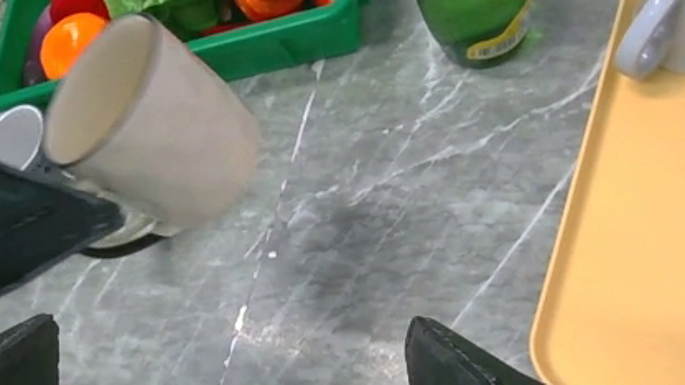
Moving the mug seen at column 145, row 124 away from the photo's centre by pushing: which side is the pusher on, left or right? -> Right
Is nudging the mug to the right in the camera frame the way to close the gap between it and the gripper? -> Yes
